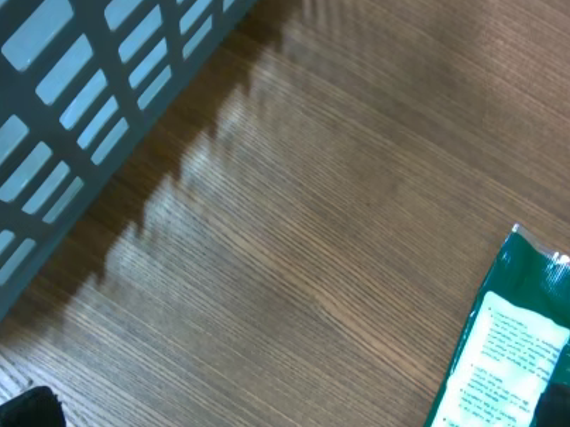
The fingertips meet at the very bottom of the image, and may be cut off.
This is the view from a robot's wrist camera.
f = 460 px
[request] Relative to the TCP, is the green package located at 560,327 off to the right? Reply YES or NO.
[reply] YES
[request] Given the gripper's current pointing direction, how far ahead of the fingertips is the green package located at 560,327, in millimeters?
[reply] about 147 millimeters
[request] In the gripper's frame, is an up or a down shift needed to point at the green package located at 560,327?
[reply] down
